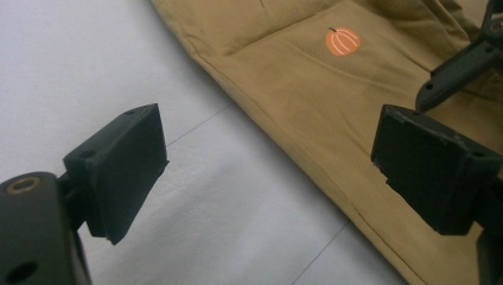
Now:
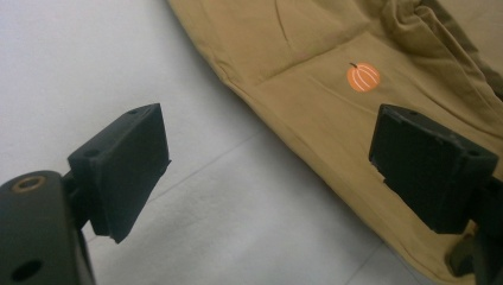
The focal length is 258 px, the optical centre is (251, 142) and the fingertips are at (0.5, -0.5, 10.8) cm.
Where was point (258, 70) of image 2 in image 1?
[233, 38]
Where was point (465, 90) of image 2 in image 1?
[448, 51]
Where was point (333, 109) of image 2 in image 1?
[312, 74]
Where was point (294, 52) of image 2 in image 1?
[271, 19]
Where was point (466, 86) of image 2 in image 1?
[449, 46]
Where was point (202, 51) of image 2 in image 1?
[170, 26]
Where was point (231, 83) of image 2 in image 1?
[200, 57]
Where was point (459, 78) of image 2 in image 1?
[442, 39]
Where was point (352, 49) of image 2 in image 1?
[332, 15]
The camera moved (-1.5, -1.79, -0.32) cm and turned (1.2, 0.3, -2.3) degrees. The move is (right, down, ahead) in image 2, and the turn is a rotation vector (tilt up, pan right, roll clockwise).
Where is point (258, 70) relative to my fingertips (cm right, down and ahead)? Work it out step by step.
Same point in image 1: (233, 38)
Lens distortion: small
With the camera's turn undone = (233, 38) rotated by (-1.2, -0.3, 2.3) degrees = (236, 44)
Shift in y = 44 - 70 = -26 px
Pixels from centre = 44 - 142 = -98 px
Depth = (focal length * move down - pixels from centre * move ahead) / shift = (258 * (-1.79) - (-98) * (-0.32)) / (-26) = (-461.82 - 31.36) / (-26) = -493.18 / (-26) = 19.0 cm
Right of the camera = (x - centre x) * depth / focal length = (258 - 251) * 19.0 / 258 = 0.5 cm
Down from the camera = (y - centre y) * depth / focal length = (70 - 142) * 19.0 / 258 = -5.3 cm
From the fingertips = (right, down, depth) - fingertips = (0.5, -5.3, 19.0) - (0.5, -0.5, 10.8) = (0.0, -4.8, 8.2) cm
Between the fingers? no
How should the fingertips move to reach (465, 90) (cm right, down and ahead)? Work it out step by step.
Same point in image 1: (448, 51)
Lens distortion: small
With the camera's turn undone = (448, 51) rotated by (-1.2, -0.3, 2.3) degrees = (448, 65)
Shift in y = 65 - 90 = -25 px
Pixels from centre = 65 - 142 = -77 px
Depth = (focal length * move down - pixels from centre * move ahead) / shift = (258 * (-1.79) - (-77) * (-0.32)) / (-25) = (-461.82 - 24.64) / (-25) = -486.46 / (-25) = 19.5 cm
Right of the camera = (x - centre x) * depth / focal length = (465 - 251) * 19.5 / 258 = 16.2 cm
Down from the camera = (y - centre y) * depth / focal length = (90 - 142) * 19.5 / 258 = -3.9 cm
From the fingertips = (right, down, depth) - fingertips = (16.2, -3.9, 19.5) - (0.5, -0.5, 10.8) = (15.7, -3.4, 8.7) cm
Between the fingers? no
